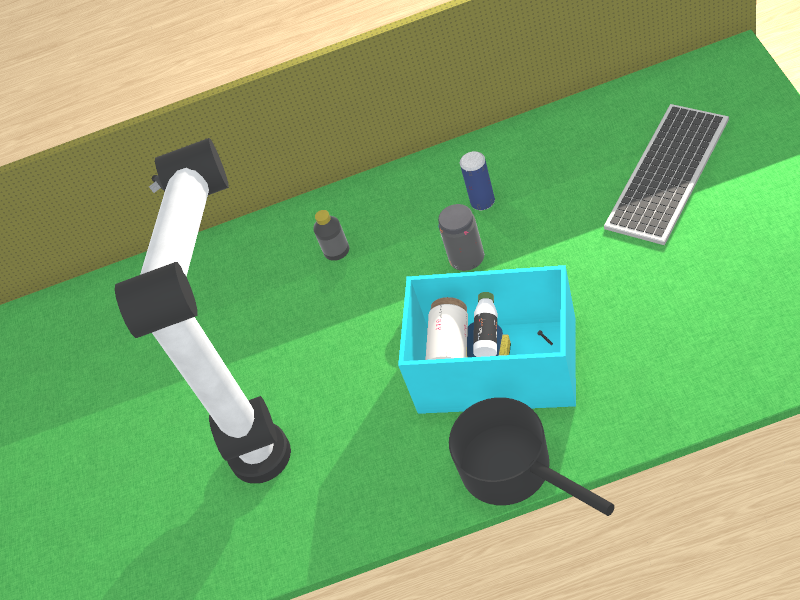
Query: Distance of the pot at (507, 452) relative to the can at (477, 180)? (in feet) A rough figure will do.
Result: 2 ft
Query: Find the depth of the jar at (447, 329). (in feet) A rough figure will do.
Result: 7 ft
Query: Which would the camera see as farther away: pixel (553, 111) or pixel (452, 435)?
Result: pixel (553, 111)
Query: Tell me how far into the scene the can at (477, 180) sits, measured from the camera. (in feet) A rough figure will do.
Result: 8 ft
